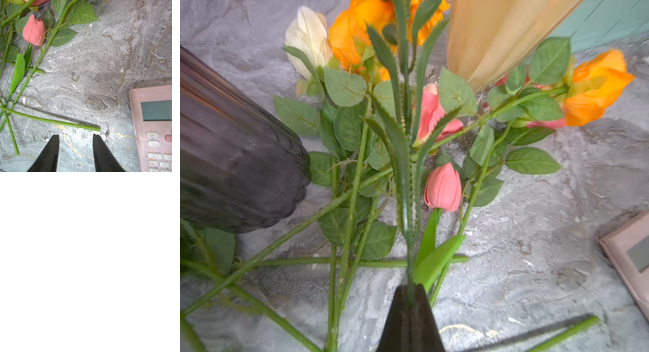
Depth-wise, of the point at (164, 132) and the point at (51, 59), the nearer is the point at (164, 132).
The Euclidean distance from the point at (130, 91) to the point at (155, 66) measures 4.7 cm.
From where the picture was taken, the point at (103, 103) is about 16.2 cm away.
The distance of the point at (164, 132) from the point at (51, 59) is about 20.1 cm.
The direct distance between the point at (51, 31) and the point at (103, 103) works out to 14.9 cm.
